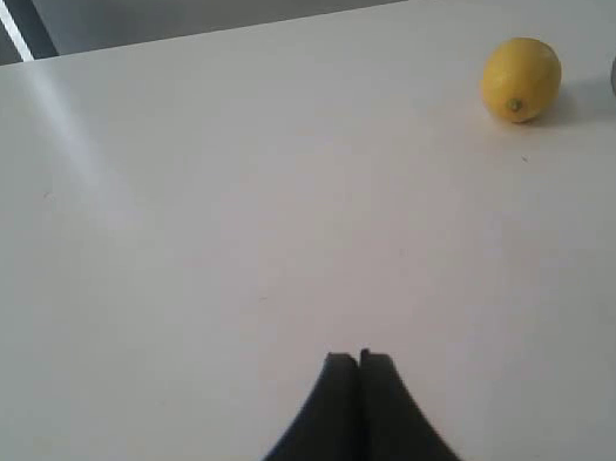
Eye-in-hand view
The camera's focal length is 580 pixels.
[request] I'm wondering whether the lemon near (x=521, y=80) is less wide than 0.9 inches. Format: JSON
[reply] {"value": false}
